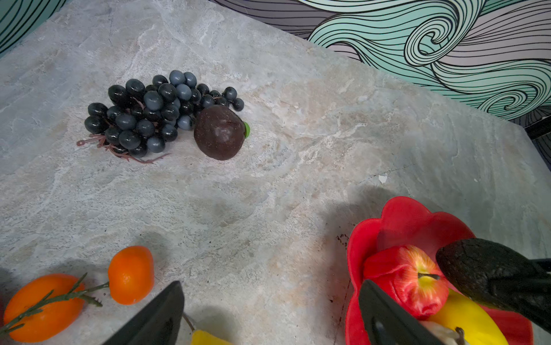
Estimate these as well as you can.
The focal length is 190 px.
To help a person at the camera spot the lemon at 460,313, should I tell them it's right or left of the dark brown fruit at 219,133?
right
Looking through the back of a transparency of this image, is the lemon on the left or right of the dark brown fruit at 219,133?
left
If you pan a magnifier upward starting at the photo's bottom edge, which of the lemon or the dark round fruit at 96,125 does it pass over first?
the lemon
